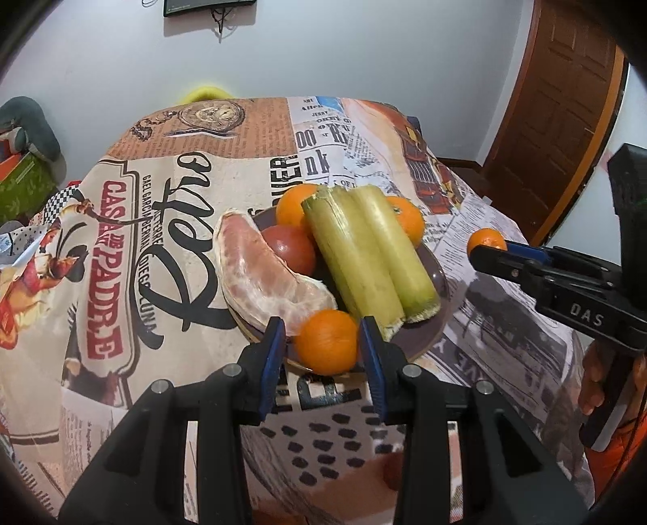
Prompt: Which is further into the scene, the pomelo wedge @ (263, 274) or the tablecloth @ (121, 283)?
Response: tablecloth

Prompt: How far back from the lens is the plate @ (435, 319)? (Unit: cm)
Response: 17.8

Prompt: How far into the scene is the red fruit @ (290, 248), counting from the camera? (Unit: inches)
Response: 6.7

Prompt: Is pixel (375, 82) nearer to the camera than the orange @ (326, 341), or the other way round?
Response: orange @ (326, 341)

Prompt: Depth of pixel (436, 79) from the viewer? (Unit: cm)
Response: 113.1

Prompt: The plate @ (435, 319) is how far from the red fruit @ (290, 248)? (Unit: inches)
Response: 4.9

